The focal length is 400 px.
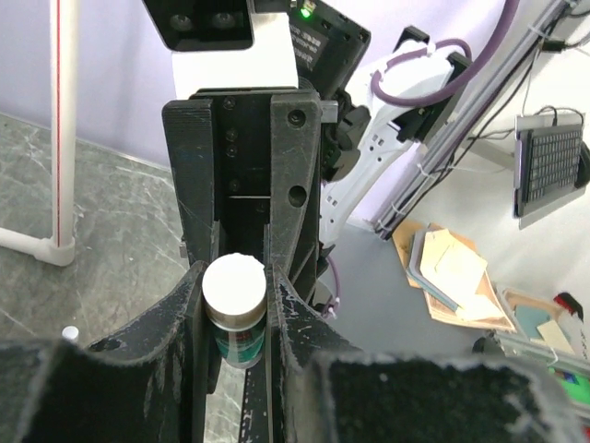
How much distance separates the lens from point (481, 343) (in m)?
0.802

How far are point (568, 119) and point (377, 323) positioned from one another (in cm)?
56.4

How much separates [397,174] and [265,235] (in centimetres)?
77.3

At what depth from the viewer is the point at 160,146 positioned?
0.854 metres

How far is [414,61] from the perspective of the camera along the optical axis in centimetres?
43.2

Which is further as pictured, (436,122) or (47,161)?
(47,161)

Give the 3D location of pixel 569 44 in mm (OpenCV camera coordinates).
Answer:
(409, -265, 634)

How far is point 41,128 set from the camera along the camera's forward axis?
2.482 feet

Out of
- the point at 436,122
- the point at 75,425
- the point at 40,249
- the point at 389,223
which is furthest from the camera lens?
the point at 389,223

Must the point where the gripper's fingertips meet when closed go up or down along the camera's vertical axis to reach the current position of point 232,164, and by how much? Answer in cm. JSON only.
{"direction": "up", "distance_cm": 4.6}

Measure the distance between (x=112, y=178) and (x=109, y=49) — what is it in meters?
0.242

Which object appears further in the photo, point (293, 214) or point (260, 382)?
point (260, 382)

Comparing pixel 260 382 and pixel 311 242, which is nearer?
pixel 311 242

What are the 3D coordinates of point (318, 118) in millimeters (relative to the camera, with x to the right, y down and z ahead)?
(10, -44, 171)

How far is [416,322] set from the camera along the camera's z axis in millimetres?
801

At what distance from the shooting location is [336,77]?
0.815ft

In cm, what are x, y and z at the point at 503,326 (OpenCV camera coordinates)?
(43.8, 22.1, 87.6)

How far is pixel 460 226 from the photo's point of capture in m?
1.228

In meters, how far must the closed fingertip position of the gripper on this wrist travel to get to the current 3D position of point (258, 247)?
0.064

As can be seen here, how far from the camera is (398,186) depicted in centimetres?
92.8

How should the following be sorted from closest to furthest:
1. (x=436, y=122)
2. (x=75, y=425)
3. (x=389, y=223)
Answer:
(x=75, y=425) < (x=436, y=122) < (x=389, y=223)

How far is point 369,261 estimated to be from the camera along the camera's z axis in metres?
0.879

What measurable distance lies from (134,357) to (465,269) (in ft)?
3.306

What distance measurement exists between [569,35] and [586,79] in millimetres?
345

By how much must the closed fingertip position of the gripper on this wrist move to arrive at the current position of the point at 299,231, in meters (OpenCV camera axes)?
(0.022, -0.014, 0.023)

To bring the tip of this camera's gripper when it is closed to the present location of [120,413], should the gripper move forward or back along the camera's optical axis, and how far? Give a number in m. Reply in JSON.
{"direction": "back", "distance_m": 0.098}

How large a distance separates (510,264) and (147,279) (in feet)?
3.927
